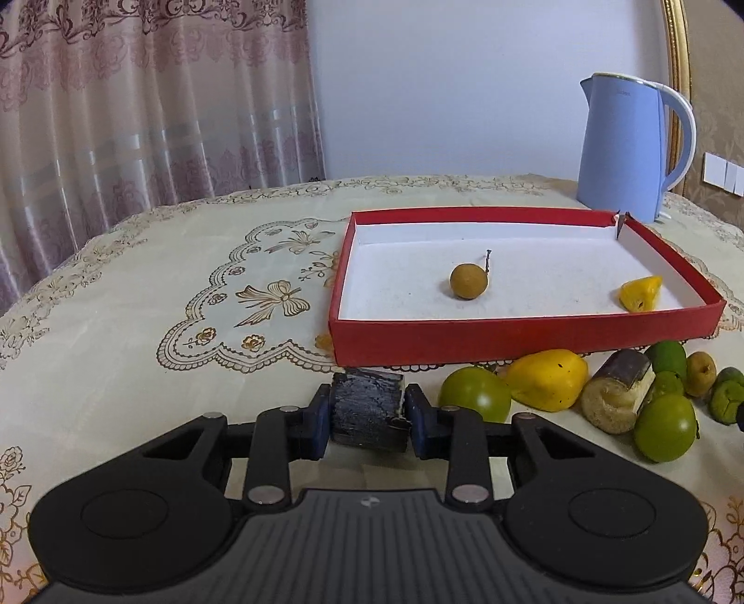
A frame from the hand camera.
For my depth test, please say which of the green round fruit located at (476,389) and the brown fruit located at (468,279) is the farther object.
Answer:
brown fruit
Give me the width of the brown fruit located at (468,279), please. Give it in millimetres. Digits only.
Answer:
28
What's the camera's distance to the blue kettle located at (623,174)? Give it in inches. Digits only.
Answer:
15.4
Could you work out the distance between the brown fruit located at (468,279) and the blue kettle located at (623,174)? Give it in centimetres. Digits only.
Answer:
39.1
